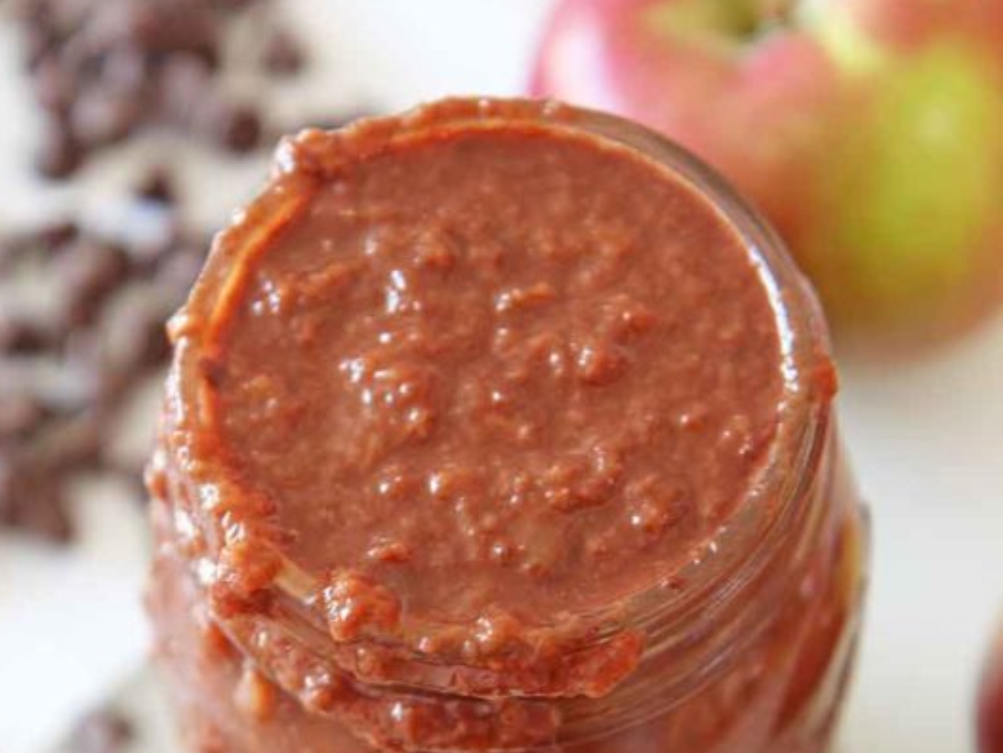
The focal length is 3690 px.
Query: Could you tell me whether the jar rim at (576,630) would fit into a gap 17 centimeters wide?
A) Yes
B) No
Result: A) Yes
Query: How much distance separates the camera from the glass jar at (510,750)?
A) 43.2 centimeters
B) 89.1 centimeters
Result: A) 43.2 centimeters
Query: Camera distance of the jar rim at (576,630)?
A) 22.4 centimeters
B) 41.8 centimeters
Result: B) 41.8 centimeters
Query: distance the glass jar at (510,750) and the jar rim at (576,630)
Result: 2.1 centimeters
